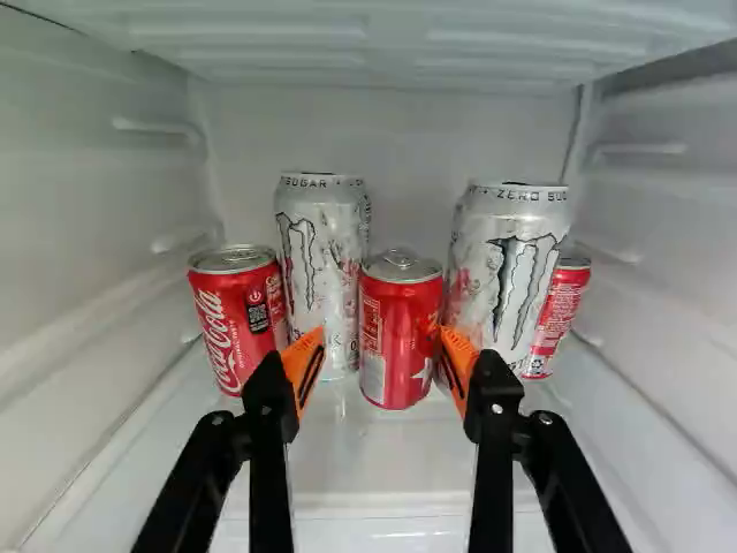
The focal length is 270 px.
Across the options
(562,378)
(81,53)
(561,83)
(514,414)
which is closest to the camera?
(514,414)

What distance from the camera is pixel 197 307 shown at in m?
0.174

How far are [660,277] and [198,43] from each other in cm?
35.0

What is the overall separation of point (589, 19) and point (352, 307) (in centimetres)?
19.7

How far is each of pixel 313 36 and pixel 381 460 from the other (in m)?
0.362

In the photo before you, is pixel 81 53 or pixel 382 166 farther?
pixel 382 166

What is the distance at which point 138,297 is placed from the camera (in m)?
0.194

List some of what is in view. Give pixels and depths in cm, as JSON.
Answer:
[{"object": "fridge", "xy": [392, 128], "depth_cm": 26.3}]

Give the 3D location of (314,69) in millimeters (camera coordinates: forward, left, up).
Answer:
(205, 49, 165)

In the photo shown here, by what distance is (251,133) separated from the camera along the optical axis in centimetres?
26.1

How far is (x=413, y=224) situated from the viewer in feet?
0.976

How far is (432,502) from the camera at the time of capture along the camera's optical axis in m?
0.281

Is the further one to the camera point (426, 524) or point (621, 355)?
point (426, 524)

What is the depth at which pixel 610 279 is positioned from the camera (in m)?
0.245

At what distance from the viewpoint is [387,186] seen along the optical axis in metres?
0.283

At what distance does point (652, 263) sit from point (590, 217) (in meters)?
0.077

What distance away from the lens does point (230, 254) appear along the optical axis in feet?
0.620

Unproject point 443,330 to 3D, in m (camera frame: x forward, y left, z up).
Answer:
(0.184, -0.043, -0.028)
